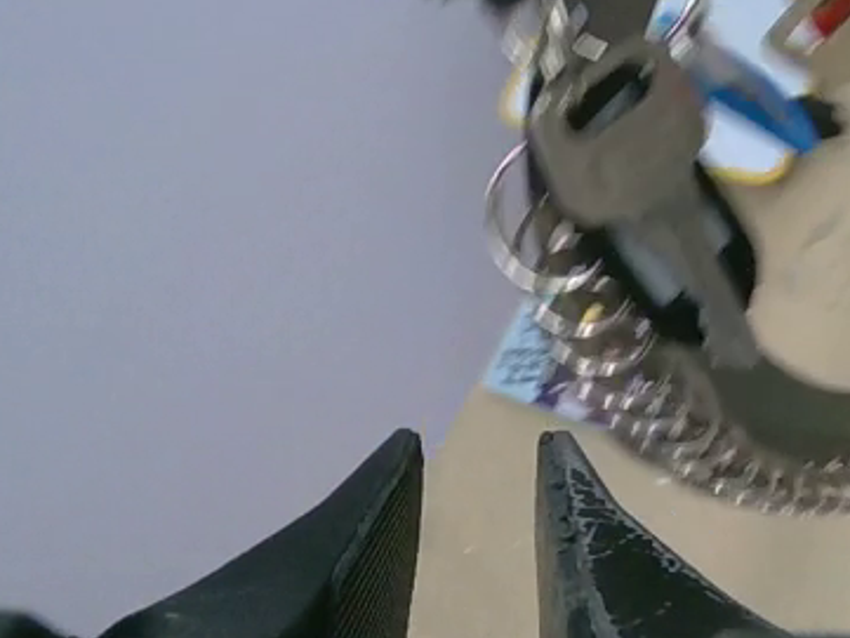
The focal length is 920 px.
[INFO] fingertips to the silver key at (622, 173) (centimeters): 5.2
